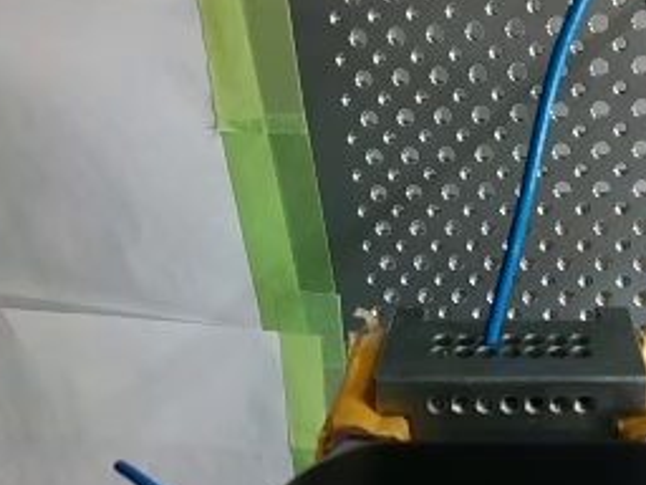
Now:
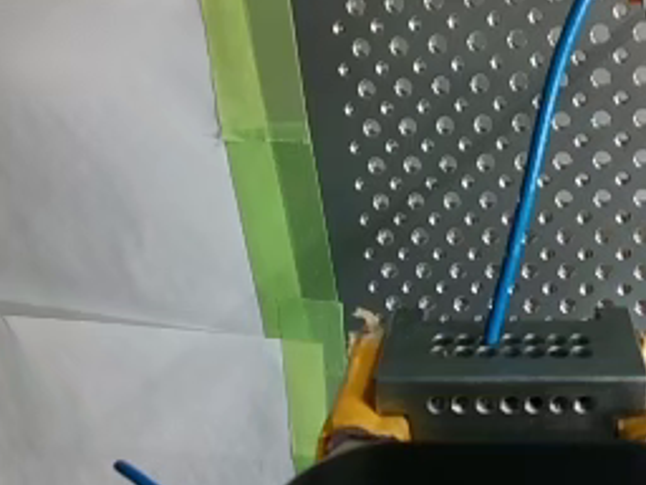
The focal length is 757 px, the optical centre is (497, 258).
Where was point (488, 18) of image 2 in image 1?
[486, 8]
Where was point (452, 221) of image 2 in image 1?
[450, 212]
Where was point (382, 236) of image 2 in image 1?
[379, 227]
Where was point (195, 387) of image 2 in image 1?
[193, 380]
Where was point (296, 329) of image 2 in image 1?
[293, 322]
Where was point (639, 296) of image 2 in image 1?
[638, 288]
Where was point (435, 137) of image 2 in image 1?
[432, 128]
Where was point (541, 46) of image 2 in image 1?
[539, 36]
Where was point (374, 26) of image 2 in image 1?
[371, 16]
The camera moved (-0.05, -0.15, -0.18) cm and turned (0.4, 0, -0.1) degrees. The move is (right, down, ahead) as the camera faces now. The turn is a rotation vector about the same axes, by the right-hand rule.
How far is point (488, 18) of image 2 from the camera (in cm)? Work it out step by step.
In image 1: (486, 8)
Lens distortion: small
Without the rotation = (486, 8) rotated by (-0.4, 0, 0.1) degrees = (486, 14)
Shift in y = 14 - 18 = -4 px, too small to triangulate
Depth: about 36.8 cm
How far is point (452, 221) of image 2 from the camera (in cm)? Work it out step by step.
In image 1: (450, 212)
Lens distortion: small
Without the rotation = (450, 212) rotated by (-0.4, 0, 0.1) degrees = (450, 217)
Shift in y = 217 - 221 = -4 px, too small to triangulate
Depth: about 40.7 cm
